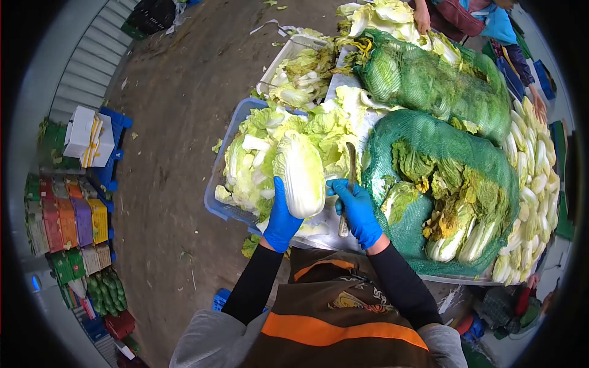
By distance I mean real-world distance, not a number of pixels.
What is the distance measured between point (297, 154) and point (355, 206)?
0.15 m

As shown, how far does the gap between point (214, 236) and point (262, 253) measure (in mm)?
1203

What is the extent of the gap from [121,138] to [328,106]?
233.1 cm

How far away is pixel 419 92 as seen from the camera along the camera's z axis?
1.365 ft

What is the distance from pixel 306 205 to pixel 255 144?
526 millimetres

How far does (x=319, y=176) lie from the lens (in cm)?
38.0

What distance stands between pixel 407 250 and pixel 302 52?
1.42 meters

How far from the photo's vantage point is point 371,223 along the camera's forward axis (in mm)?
324

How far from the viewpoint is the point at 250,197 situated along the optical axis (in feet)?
2.67

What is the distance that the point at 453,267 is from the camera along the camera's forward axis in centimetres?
36.6

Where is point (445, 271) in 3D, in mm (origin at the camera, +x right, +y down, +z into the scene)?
(464, 286, 378)

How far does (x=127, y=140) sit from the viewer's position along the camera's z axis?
4.924ft

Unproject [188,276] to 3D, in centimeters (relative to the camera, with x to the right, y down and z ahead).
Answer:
(-99.9, 93.6, 141.0)

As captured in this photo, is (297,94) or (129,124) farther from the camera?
(129,124)

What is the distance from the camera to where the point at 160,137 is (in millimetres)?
1453

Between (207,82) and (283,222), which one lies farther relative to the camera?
(207,82)

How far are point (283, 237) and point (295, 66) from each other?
3.873 feet

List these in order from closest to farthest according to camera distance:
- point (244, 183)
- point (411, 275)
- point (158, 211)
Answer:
point (411, 275)
point (244, 183)
point (158, 211)

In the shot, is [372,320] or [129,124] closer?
[372,320]

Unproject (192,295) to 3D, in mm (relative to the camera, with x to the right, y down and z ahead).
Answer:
(-1003, 1171, 1402)

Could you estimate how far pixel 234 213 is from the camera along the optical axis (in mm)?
913

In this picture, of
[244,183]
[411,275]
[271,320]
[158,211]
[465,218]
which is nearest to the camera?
[271,320]

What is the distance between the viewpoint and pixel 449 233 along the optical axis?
0.43 meters
